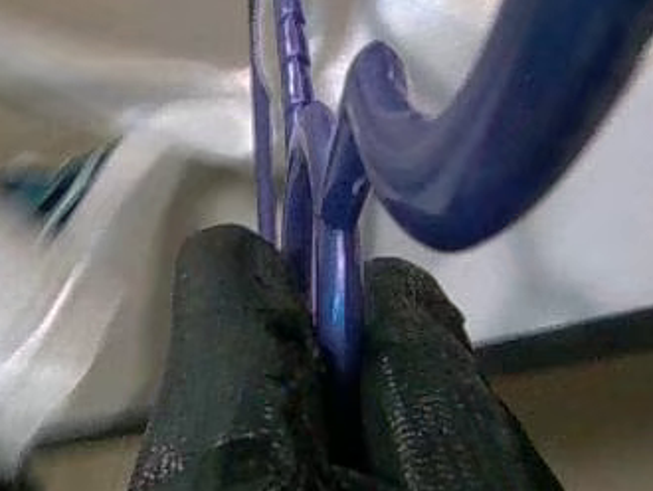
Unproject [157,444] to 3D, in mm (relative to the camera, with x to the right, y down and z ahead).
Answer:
(-13, 15, 62)

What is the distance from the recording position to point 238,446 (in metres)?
0.058

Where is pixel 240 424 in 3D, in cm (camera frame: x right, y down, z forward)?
(-0.6, 1.3, 5.9)

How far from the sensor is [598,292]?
19.0cm

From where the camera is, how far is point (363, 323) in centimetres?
7.7

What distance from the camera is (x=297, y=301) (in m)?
0.072

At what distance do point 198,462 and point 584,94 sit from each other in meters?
0.037

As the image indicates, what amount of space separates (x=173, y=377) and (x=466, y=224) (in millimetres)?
26

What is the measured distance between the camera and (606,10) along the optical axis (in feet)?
0.162

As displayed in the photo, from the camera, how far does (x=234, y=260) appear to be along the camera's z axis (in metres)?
0.074

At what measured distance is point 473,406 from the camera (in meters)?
0.067

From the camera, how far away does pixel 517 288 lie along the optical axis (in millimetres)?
204

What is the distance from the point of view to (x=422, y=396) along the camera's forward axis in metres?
0.068

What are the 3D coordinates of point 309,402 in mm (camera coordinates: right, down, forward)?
(-1, 12, 63)
